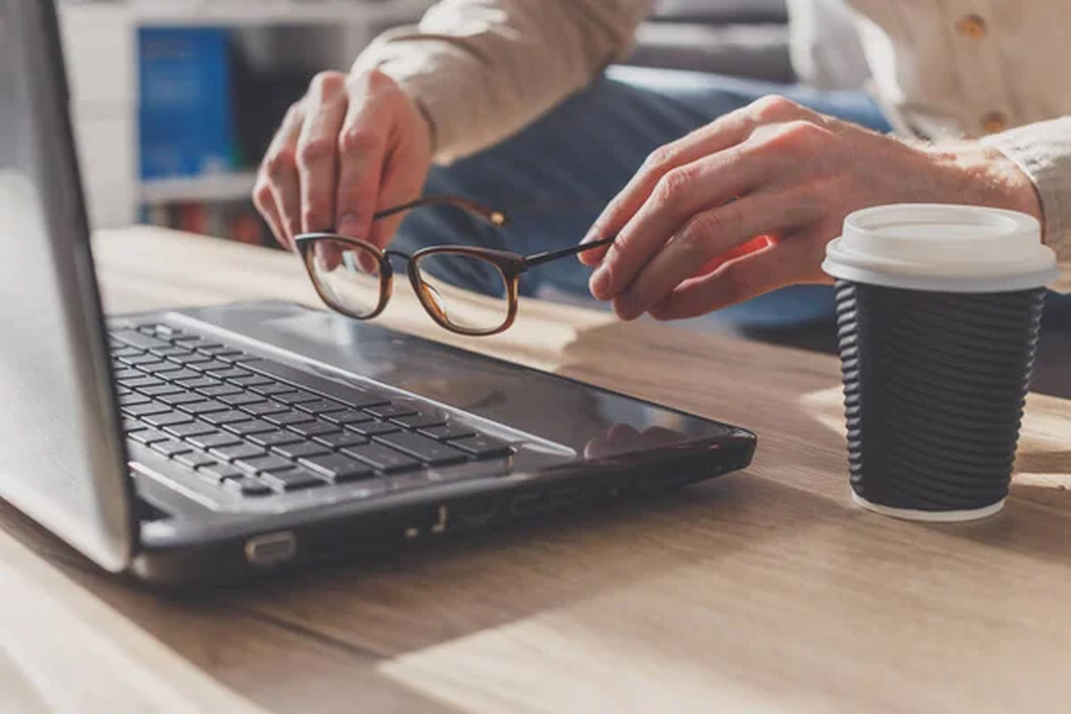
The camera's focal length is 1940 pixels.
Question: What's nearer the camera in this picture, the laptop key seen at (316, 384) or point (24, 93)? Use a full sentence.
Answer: Looking at the laptop key seen at (316, 384) and point (24, 93), what sits nearer the lens is point (24, 93).

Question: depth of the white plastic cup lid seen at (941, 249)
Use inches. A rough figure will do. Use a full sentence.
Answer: The distance between the lens and the white plastic cup lid seen at (941, 249) is 29 in.

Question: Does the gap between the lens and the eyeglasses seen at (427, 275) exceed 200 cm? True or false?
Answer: False

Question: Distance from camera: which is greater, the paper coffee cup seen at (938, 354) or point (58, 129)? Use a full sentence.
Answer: Between the paper coffee cup seen at (938, 354) and point (58, 129), the one lying at greater depth is the paper coffee cup seen at (938, 354).

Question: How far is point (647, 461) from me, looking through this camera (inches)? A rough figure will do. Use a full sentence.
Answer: The estimated depth of point (647, 461) from the camera is 30 in.

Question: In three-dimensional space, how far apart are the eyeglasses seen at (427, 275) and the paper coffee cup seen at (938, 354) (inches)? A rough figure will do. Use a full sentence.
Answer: Measured point to point, the eyeglasses seen at (427, 275) and the paper coffee cup seen at (938, 354) are 13 in apart.

